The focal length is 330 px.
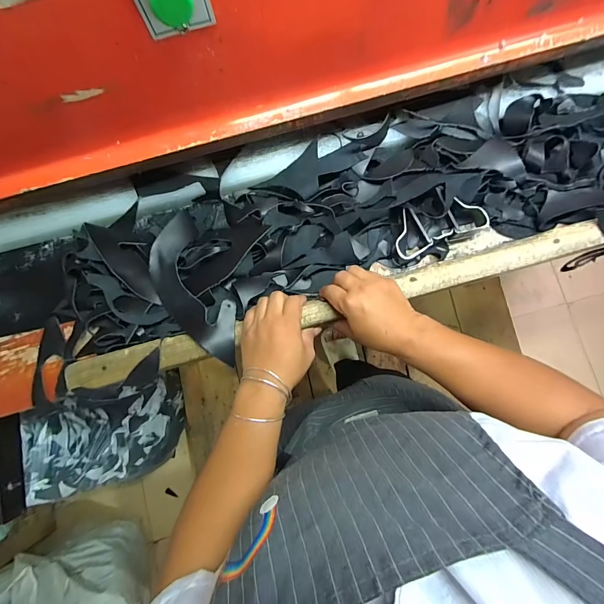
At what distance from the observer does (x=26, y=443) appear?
2.869ft

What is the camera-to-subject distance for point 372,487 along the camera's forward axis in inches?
8.97

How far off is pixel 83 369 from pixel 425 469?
41.4 cm

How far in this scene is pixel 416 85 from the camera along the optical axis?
0.439 meters

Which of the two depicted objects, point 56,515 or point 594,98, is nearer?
point 594,98

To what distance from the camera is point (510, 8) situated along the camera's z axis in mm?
385

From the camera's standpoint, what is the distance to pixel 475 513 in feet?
0.639

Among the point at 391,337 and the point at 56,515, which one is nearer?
the point at 391,337

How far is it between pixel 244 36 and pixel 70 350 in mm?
436

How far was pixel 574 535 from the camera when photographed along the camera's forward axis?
17.0cm

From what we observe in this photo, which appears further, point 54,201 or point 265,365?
point 54,201

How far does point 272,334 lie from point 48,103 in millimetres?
352

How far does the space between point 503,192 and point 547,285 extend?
1.318 meters

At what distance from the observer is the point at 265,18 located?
0.320 metres

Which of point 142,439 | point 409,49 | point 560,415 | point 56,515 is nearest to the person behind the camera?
point 560,415

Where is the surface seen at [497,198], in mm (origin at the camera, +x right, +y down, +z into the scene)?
(279, -148, 476)

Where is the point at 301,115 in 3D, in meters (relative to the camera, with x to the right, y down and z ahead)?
(-0.001, -0.245, 0.438)

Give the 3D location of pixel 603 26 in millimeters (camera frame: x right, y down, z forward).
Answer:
(394, -360, 436)

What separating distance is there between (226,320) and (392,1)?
394 millimetres

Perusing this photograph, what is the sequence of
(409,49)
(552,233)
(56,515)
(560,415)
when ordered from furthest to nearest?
(56,515)
(552,233)
(409,49)
(560,415)

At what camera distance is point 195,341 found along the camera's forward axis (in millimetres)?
434

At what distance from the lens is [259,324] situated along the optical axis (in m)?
0.404

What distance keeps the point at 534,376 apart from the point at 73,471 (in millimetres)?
1182
